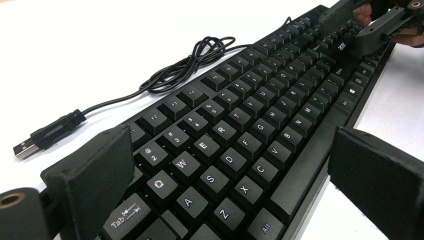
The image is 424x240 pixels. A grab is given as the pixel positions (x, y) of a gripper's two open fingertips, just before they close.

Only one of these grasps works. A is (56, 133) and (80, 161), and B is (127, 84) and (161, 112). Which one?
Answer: B

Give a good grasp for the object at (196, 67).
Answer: [[172, 57], [208, 81]]

